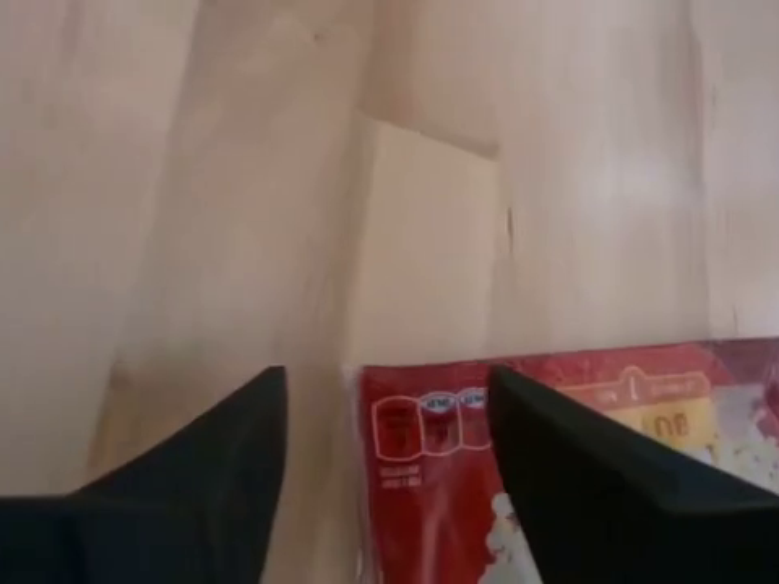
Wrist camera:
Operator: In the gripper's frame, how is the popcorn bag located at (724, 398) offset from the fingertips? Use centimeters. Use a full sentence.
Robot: In the end effector's own frame, reaching the popcorn bag located at (724, 398) takes a move of 10.6 cm to the right, 3.0 cm down and 4.3 cm forward.
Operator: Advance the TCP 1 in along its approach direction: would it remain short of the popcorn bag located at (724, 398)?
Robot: yep
